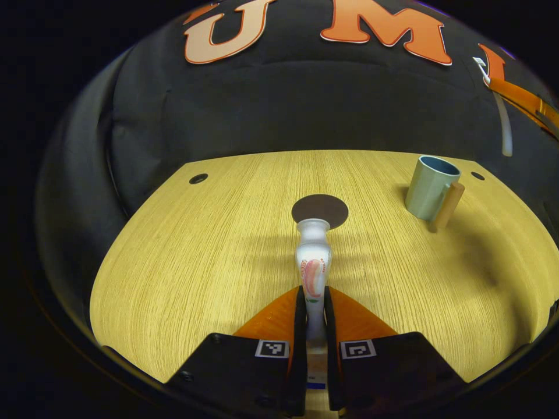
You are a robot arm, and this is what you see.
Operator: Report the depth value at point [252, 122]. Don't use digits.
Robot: four hundred eighty-six millimetres
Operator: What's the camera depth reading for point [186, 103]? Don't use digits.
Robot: four hundred forty-six millimetres
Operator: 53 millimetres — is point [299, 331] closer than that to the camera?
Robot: no
